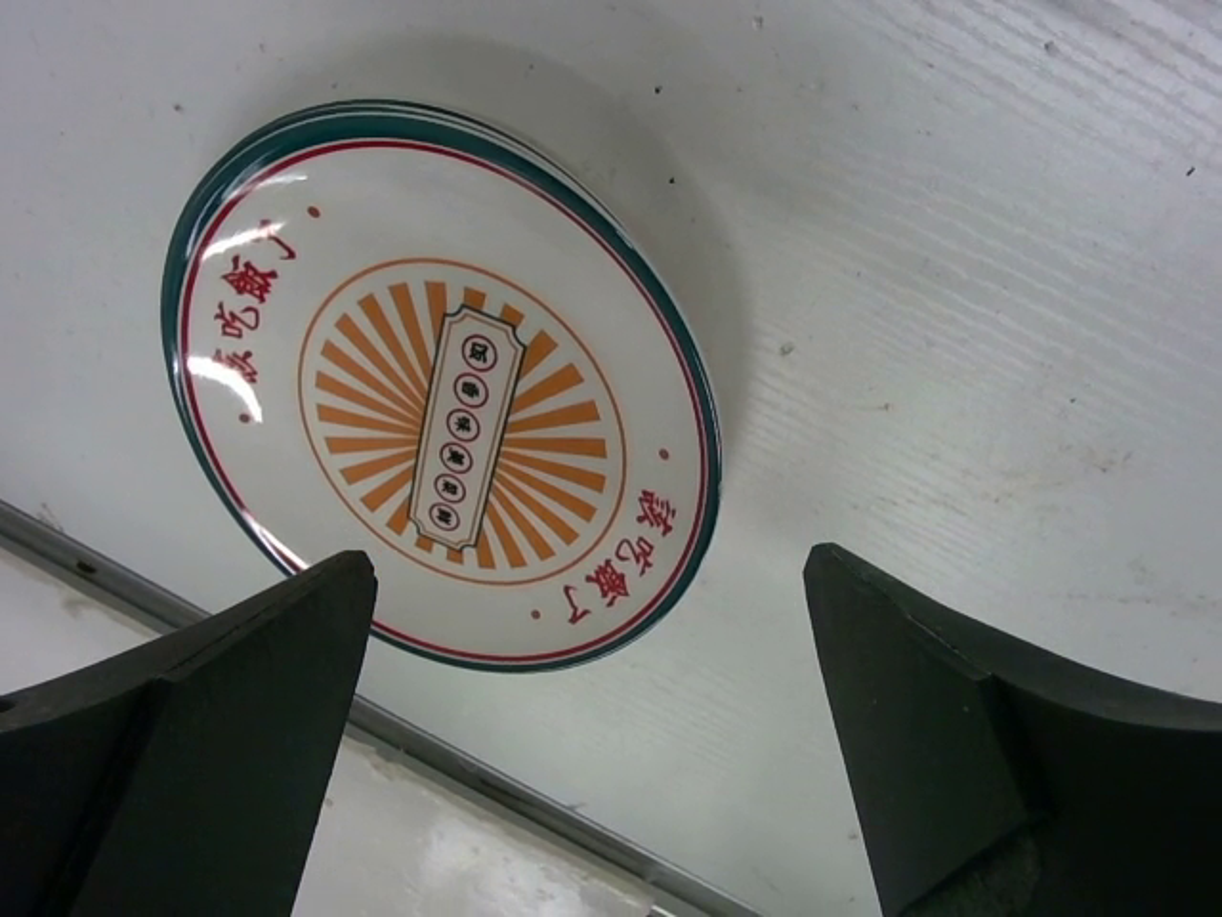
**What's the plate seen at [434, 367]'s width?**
177 mm

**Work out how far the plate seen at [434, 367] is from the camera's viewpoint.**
223 mm

